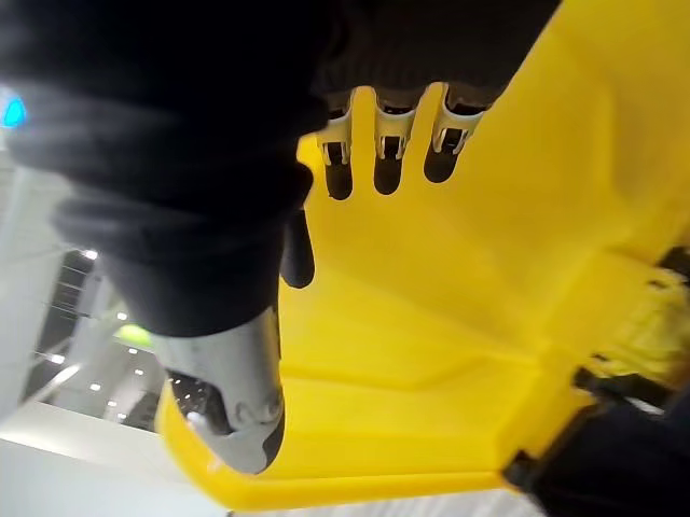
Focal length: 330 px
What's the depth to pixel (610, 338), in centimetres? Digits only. 22.5
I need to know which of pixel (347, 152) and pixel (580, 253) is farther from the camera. pixel (580, 253)
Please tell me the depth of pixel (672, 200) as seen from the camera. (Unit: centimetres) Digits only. 21.7
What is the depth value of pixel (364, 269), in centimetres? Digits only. 18.8
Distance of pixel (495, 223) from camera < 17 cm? no
